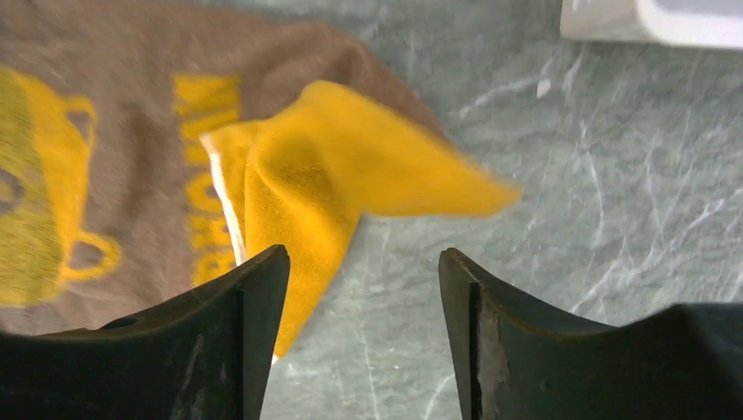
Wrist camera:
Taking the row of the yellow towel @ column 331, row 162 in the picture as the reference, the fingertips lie below it.
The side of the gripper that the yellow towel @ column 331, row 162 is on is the left.
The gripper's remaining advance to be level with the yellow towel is 7.7 cm.
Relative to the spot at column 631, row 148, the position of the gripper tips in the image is lower.
